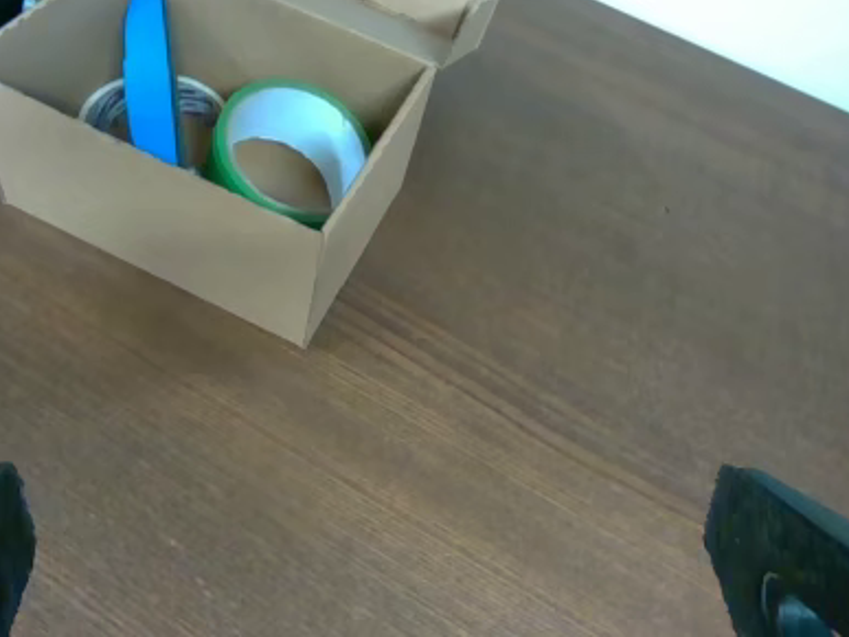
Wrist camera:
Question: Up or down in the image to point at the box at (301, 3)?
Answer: Up.

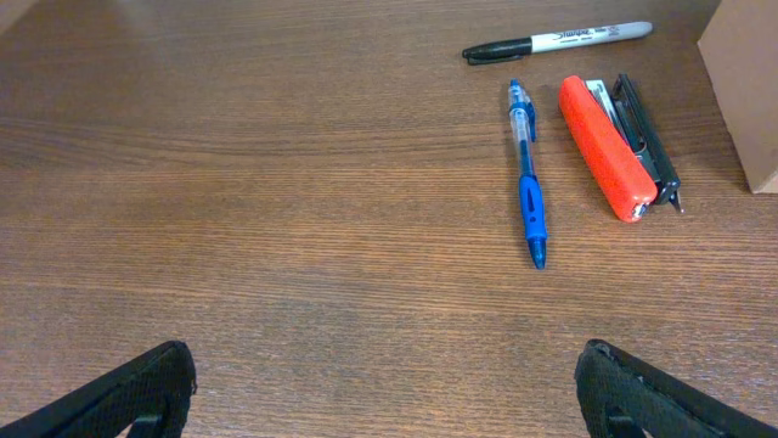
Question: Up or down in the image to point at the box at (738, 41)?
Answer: Up.

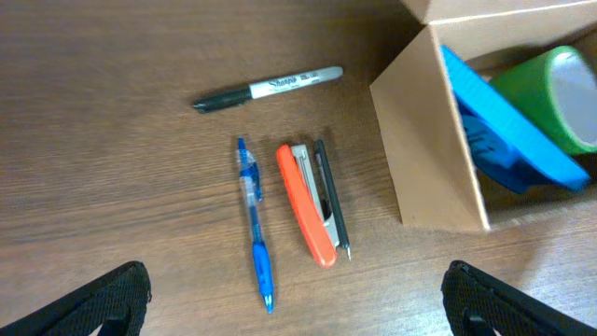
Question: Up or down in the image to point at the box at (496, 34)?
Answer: Up.

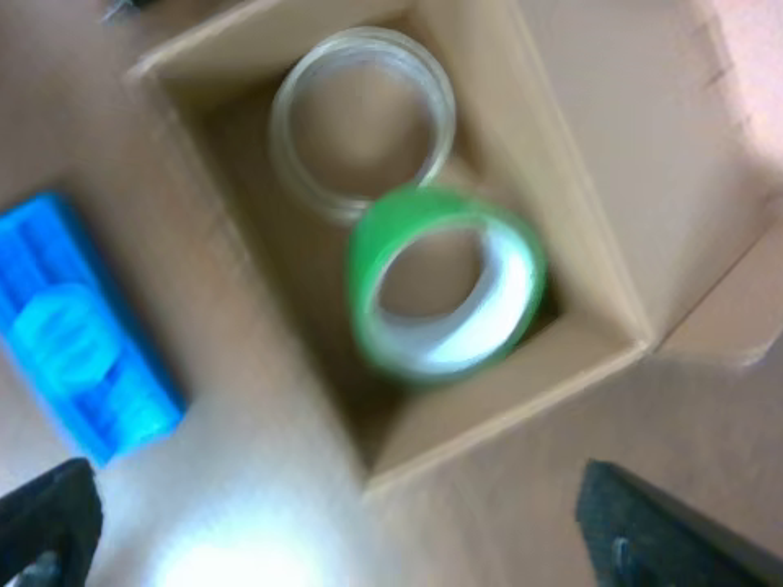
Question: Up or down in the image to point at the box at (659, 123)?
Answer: Up.

